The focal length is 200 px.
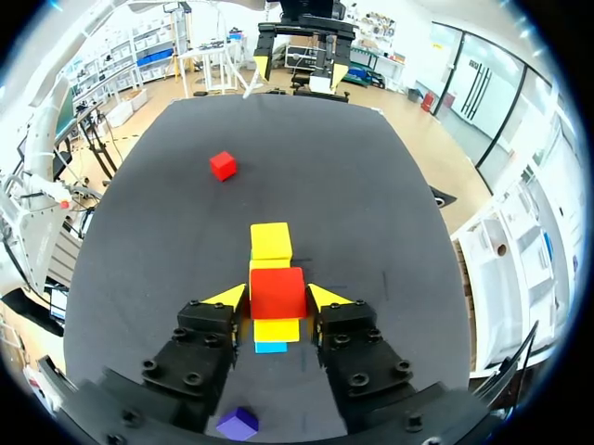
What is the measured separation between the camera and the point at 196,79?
8.688 feet

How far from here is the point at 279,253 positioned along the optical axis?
0.477ft

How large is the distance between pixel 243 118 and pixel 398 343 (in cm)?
51.6

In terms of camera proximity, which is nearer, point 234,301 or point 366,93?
point 234,301

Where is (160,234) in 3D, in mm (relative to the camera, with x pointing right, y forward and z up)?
(-176, 238, -26)

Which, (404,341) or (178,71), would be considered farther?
(178,71)

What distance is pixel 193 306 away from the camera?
0.083 meters

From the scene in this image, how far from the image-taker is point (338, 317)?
0.254ft

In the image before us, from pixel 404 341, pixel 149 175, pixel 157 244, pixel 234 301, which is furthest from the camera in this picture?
pixel 149 175

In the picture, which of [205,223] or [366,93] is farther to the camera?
[366,93]

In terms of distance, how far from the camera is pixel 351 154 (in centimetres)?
36.5

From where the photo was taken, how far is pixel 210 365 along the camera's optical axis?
5.1 cm

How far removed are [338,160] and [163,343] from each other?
0.397 m

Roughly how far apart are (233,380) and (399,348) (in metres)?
0.203

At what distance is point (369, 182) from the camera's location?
1.067 ft

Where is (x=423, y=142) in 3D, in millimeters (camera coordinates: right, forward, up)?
(1895, 2034, 1003)

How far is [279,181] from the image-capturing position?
30.7 centimetres

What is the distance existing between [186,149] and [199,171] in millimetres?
82

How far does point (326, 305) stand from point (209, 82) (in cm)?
312.0

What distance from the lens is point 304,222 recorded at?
269 mm

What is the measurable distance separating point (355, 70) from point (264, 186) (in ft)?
13.360

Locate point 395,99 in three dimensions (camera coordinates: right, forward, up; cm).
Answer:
(217.5, 287.0, 227.1)

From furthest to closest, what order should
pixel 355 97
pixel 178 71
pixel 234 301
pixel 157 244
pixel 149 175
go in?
pixel 178 71 → pixel 355 97 → pixel 149 175 → pixel 157 244 → pixel 234 301
